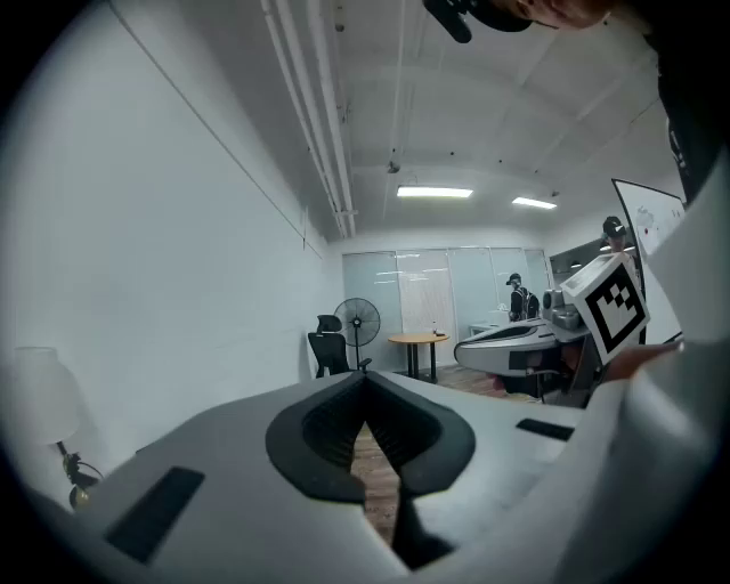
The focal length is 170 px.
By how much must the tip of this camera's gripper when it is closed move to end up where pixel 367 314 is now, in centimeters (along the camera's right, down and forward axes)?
(8.2, 36.9, 265.1)

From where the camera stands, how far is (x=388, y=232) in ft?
11.156

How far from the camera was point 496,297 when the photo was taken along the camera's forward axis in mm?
3049

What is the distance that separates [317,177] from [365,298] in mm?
2292

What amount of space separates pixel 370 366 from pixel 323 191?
10.837 feet

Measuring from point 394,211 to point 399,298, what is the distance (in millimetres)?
1836

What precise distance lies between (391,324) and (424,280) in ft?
3.530

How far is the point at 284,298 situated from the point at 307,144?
86.76 inches

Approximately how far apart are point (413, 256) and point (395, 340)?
1.726 m

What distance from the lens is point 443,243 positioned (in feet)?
10.811

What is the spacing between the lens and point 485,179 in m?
2.544

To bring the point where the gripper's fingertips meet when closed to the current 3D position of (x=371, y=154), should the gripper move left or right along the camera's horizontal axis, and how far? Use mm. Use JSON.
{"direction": "right", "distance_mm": 140}

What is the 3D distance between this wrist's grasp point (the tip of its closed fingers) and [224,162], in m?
1.287

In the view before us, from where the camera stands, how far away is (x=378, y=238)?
3.389 meters

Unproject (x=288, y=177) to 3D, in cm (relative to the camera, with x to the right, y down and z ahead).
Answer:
(-82.9, -124.1, 164.1)

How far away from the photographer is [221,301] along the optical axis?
754 millimetres

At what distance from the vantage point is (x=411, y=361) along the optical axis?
2.725m

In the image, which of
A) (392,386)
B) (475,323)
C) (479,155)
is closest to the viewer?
(392,386)

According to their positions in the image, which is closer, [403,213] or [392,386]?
[392,386]

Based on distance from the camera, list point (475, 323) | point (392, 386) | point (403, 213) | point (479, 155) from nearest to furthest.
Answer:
point (392, 386)
point (479, 155)
point (475, 323)
point (403, 213)

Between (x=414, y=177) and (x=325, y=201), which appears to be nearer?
(x=414, y=177)

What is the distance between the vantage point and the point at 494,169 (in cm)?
231.8

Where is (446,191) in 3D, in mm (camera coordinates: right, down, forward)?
(1201, -1389, 2120)

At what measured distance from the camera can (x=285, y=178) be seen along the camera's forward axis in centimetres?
158.3

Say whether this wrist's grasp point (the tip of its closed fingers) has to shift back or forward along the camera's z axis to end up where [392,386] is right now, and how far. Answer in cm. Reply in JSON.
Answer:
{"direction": "back", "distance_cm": 2.6}

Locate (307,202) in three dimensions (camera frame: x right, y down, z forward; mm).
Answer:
(-803, -1259, 2306)

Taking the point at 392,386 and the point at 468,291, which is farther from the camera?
the point at 468,291
